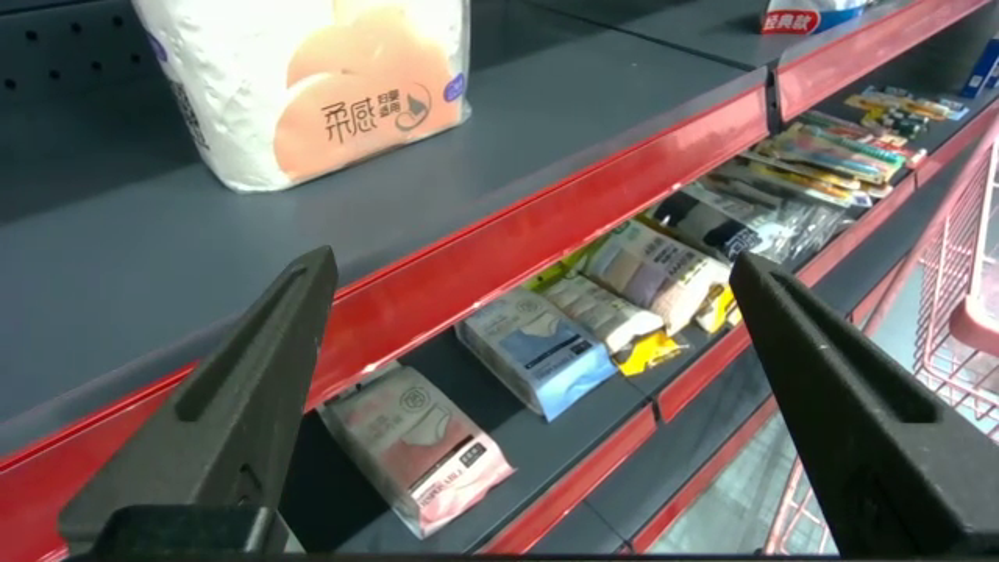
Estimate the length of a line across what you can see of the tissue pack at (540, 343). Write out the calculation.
Physical size ≈ 12.7 cm
Edges: (503, 381), (567, 317)
Size in pixels = sqrt((567 - 503)^2 + (381 - 317)^2) = 91 px
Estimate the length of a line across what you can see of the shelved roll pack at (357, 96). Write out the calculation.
Physical size ≈ 14.9 cm
Edges: (175, 96), (462, 96)
Size in pixels = 462 - 175 = 287 px
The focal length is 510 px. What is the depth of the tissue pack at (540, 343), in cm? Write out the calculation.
Depth = focal length * physical size / size in pixels = 510 * 12.7 / 91 = 71.2 cm
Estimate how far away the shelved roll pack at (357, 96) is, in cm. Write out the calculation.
Depth = focal length * physical size / size in pixels = 510 * 14.9 / 287 = 26.5 cm
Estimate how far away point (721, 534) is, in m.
1.03
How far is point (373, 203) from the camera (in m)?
0.26
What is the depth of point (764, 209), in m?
0.87
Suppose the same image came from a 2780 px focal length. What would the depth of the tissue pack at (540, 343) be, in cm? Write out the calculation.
Depth = focal length * physical size / size in pixels = 2780 * 12.7 / 91 = 388.0 cm
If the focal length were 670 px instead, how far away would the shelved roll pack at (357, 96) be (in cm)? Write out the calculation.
Depth = focal length * physical size / size in pixels = 670 * 14.9 / 287 = 34.8 cm
